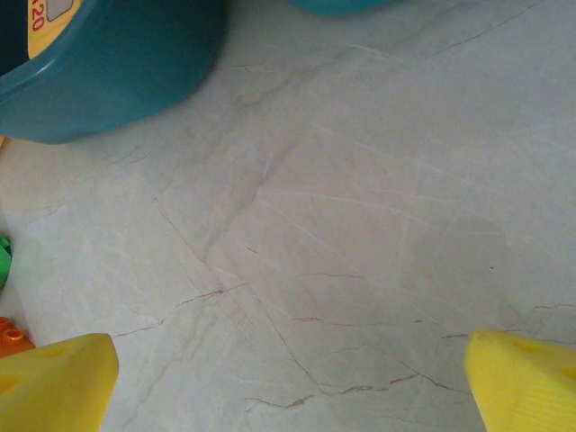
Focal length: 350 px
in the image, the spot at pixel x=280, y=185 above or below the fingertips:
Above.
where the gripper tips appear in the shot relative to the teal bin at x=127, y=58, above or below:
Below.
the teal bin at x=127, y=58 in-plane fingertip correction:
5.7 cm to the left, 6.8 cm up.
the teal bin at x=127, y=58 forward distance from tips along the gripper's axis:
6.8 cm.
